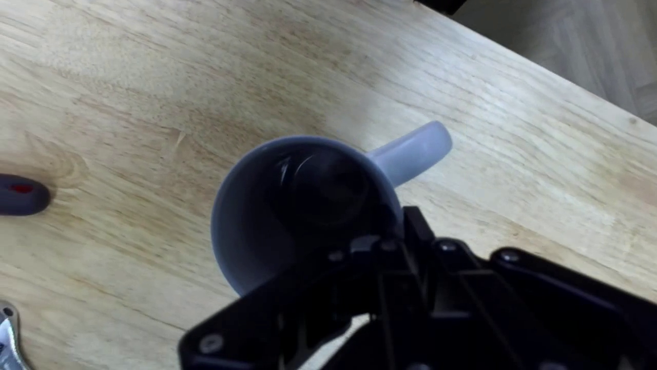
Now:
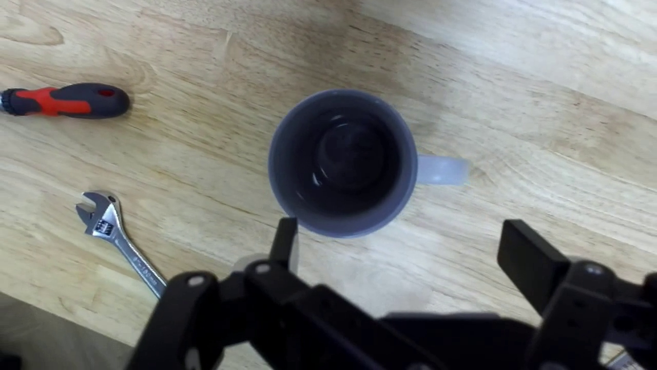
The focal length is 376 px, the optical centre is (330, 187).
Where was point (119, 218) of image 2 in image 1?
[15, 334]
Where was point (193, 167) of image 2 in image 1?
[122, 275]
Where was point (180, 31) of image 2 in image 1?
[124, 125]
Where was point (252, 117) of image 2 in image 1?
[199, 224]
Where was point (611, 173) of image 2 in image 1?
hidden
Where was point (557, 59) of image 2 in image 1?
[499, 193]
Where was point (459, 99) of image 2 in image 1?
hidden
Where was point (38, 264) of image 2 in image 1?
out of view
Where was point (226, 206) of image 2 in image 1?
[157, 322]
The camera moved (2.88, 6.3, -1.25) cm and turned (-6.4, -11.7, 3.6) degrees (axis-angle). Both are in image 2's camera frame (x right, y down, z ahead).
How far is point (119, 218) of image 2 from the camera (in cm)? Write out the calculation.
In image 1: (15, 334)
Lens distortion: small
Without the rotation = (15, 334) rotated by (6.4, 11.7, -3.6) degrees = (143, 286)
Disparity in y = 286 - 218 = 68 px
Pixels from centre = 286 - 187 = 99 px
Depth = (focal length * move down - pixels from centre * move ahead) / disparity = (376 * 6.3 - 99 * (-1.25)) / 68 = (2368.8 - (-123.75)) / 68 = 2492.55 / 68 = 36.7 cm
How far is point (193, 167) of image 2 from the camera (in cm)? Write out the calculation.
In image 1: (122, 275)
Lens distortion: small
Without the rotation = (122, 275) rotated by (6.4, 11.7, -3.6) degrees = (220, 235)
Disparity in y = 235 - 167 = 68 px
Pixels from centre = 235 - 187 = 48 px
Depth = (focal length * move down - pixels from centre * move ahead) / disparity = (376 * 6.3 - 48 * (-1.25)) / 68 = (2368.8 - (-60)) / 68 = 2428.8 / 68 = 35.7 cm
